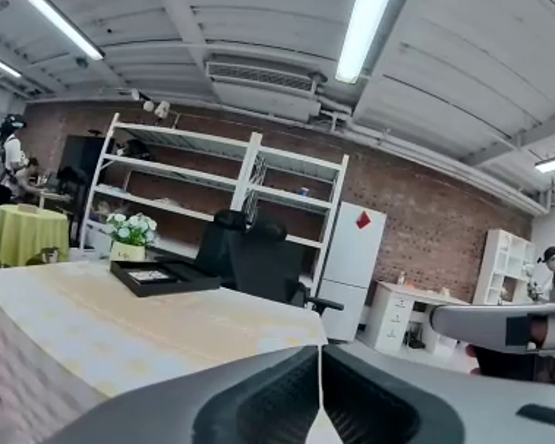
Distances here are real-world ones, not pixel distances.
Q1. what is distance between pixel 343,204 and pixel 485,274
A1. about 254 centimeters

Q2. is the white cabinet at 352,260 further away than 300 centimeters from cam
(Y/N)
It may not be in the frame, in which case answer 'n/a'.
A2. N

